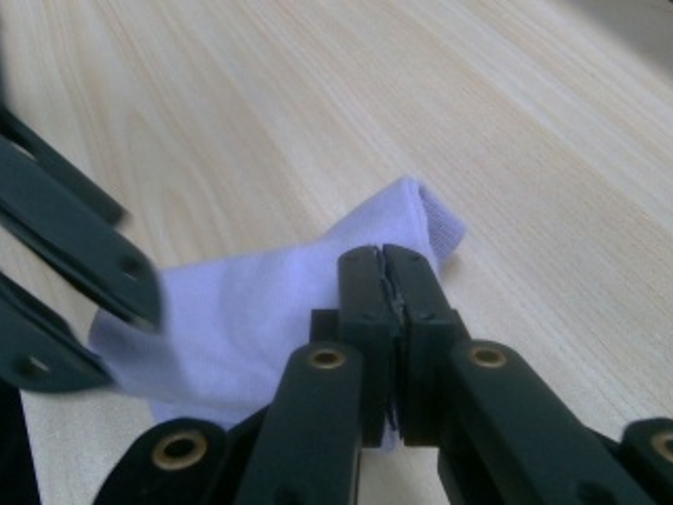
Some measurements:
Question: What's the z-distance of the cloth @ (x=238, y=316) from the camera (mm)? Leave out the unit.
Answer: 102

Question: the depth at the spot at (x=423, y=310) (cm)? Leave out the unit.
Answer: 7.5

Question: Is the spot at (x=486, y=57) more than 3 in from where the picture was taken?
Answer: Yes.

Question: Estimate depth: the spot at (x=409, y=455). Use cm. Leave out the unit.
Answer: 11.3

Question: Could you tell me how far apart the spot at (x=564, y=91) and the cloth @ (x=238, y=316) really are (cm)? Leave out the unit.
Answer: 14.3

